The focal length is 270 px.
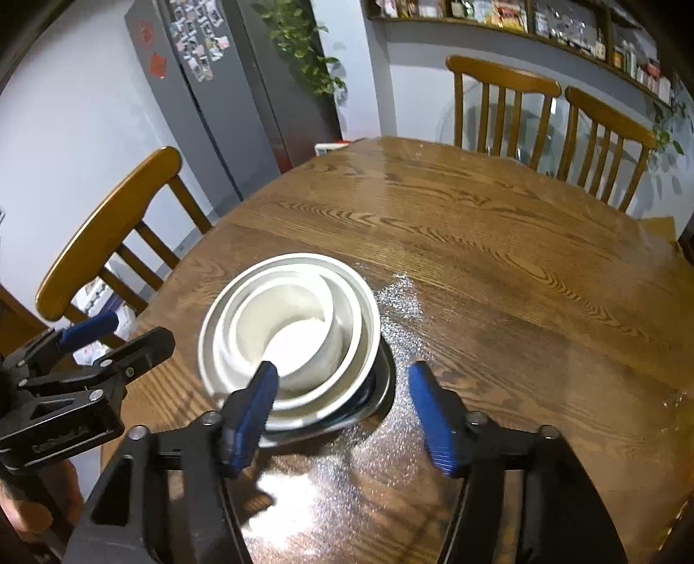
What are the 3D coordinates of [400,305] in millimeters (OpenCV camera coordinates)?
(53, 9, 252)

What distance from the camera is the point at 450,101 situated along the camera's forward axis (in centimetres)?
89.7

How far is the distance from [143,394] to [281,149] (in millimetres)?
1053

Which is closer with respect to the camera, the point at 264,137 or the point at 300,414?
the point at 300,414

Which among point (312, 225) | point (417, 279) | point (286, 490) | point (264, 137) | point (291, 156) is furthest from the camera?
point (291, 156)

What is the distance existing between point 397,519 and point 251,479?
0.125 m

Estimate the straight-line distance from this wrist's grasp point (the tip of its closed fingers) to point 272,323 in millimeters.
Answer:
89

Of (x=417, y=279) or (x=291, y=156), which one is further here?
(x=291, y=156)

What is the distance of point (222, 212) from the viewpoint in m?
1.641

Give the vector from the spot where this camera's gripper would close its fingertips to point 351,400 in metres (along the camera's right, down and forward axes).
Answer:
(0.004, 0.037, 0.049)

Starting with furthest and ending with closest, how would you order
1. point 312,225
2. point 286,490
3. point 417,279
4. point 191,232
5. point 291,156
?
point 191,232, point 291,156, point 312,225, point 417,279, point 286,490

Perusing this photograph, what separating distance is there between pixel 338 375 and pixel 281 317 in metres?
0.071

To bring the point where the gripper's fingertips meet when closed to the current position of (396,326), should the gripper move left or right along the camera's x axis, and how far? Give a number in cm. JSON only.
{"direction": "right", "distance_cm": 4.6}

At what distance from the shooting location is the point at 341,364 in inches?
6.07

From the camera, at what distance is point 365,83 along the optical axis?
0.893 metres

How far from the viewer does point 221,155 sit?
3.693 feet

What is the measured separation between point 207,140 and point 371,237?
4.197ft

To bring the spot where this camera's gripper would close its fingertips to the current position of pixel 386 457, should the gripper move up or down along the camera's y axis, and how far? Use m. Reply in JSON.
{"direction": "down", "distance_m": 0.089}

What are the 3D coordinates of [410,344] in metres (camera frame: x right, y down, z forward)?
(0.058, 0.043, 0.228)

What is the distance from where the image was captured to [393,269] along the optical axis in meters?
0.276

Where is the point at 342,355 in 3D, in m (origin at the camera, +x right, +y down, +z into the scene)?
(-0.001, 0.037, 0.164)

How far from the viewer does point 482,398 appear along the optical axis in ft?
0.619

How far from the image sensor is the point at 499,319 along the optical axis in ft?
0.732

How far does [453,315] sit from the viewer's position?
0.772ft

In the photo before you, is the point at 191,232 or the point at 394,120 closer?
the point at 394,120

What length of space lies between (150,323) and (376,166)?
420 mm

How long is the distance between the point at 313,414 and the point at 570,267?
12.64 inches
